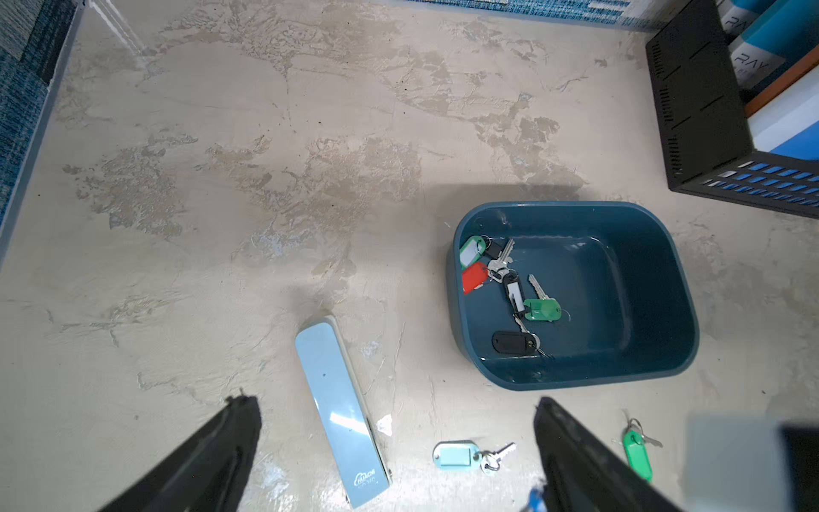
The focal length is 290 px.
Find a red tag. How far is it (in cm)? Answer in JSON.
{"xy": [475, 277], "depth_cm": 32.5}
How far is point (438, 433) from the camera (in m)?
0.286
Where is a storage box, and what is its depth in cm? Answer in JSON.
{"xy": [620, 283], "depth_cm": 35.2}
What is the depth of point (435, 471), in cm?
27.8
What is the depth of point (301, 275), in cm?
30.9
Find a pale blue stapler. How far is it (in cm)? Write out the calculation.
Location: (341, 407)
Edges: (320, 419), (363, 404)
Size in pixels = √((363 − 320)² + (419 − 404)²) = 46 px
Physical size ≈ 3.5 cm
Distance = focal length × physical size ÷ size in pixels = 290 × 3.5 ÷ 46 = 22.1 cm
